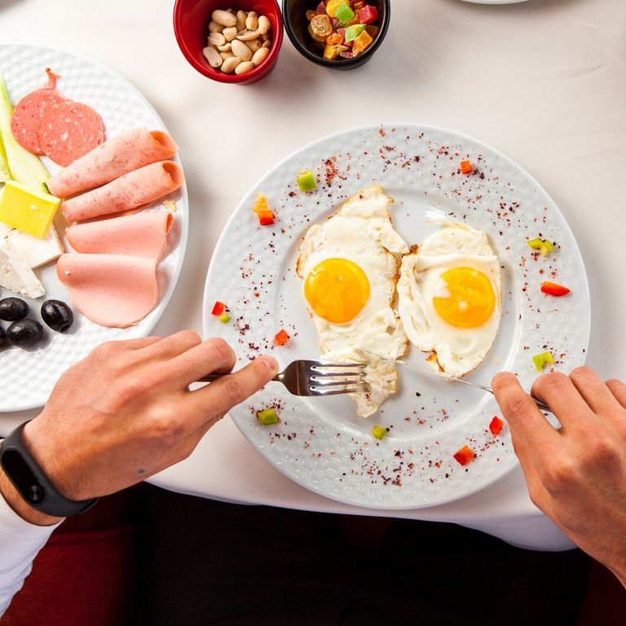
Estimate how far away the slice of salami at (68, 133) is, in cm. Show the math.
Edge pixels: (66, 100), (66, 167)
Real size ≈ 5.0 cm
Size in pixels = 167 - 100 = 67 px
Focal length ≈ 790 px
Depth = focal length × real size / size in pixels = 790 × 5.0 / 67 = 59.0 cm
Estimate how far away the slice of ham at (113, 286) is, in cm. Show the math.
Edge pixels: (58, 276), (157, 276)
Real size ≈ 7.2 cm
Size in pixels = 157 - 58 = 99 px
Depth = focal length × real size / size in pixels = 790 × 7.2 / 99 = 57.5 cm
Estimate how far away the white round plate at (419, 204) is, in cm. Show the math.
Edge pixels: (202, 310), (592, 310)
Real size ≈ 27.7 cm
Size in pixels = 592 - 202 = 390 px
Depth = focal length × real size / size in pixels = 790 × 27.7 / 390 = 56.1 cm
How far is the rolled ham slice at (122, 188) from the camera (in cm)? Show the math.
Edge pixels: (64, 219), (181, 170)
Real size ≈ 9.2 cm
Size in pixels = √((181 - 64)² + (219 - 170)²) = 127 px
Depth = focal length × real size / size in pixels = 790 × 9.2 / 127 = 57.2 cm
